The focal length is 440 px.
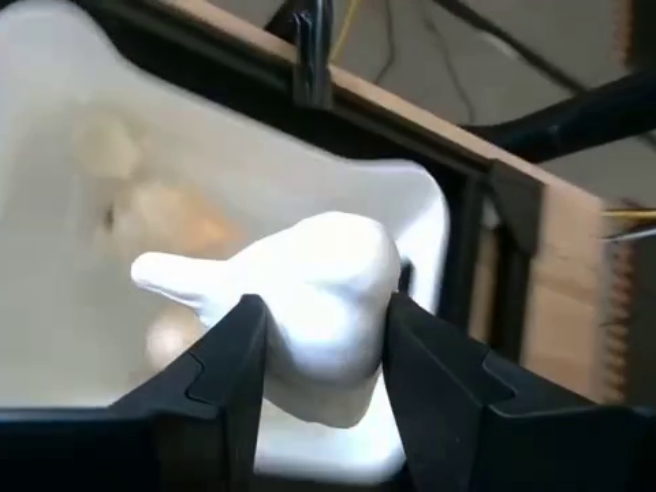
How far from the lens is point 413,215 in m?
0.231

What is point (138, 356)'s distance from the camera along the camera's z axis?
20.9 cm

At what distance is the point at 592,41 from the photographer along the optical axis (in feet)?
6.453

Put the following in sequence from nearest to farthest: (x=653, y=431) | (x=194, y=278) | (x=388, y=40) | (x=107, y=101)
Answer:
1. (x=653, y=431)
2. (x=194, y=278)
3. (x=107, y=101)
4. (x=388, y=40)

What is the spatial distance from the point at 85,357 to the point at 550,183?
1.224 ft

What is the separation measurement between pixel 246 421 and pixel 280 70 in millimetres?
226

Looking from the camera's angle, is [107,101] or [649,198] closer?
[107,101]

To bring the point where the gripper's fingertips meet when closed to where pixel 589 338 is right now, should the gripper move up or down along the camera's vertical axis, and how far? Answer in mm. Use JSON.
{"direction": "down", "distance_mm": 61}

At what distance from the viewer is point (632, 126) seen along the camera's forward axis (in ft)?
3.465

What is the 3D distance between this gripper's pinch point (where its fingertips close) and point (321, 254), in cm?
2.1

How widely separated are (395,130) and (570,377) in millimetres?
253

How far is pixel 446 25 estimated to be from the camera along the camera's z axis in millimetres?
1555

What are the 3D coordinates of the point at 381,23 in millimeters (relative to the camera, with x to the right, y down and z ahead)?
(168, -704, 1415)

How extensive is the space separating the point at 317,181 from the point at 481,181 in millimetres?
159

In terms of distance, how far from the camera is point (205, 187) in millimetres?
223

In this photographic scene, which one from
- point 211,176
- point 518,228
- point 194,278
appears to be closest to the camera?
point 194,278

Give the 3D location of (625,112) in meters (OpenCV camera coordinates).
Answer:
(0.662, -0.298, 1.038)

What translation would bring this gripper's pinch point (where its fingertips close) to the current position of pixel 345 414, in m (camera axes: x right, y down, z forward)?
(0.002, 0.024, 0.002)

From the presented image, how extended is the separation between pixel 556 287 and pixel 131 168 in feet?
1.124

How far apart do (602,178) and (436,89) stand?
0.892 metres

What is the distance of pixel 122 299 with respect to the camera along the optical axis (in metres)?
0.209

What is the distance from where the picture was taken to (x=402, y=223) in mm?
234

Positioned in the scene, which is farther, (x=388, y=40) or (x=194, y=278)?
(x=388, y=40)

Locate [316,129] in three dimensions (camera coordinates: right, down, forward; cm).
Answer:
(-0.8, -7.2, 27.2)

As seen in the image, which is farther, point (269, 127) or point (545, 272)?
point (545, 272)

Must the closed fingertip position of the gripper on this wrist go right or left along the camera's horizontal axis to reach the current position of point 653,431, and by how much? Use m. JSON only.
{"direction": "right", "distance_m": 0.026}

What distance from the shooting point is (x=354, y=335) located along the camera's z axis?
0.095 metres
